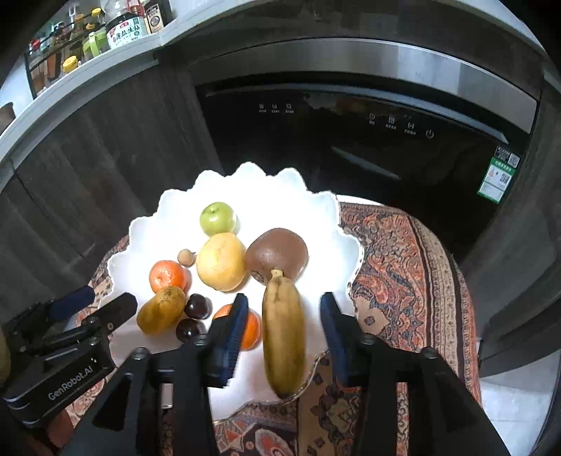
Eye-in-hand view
- closest to lens, the built-in dishwasher at 350,140 or the patterned cloth at 403,263: patterned cloth
- the point at 413,320 depth (centimeters): 18.4
- range the point at 390,208 to the built-in dishwasher at 350,140 (centimeters): 11.9
- the point at 122,144 camera distance (centimeters): 31.3
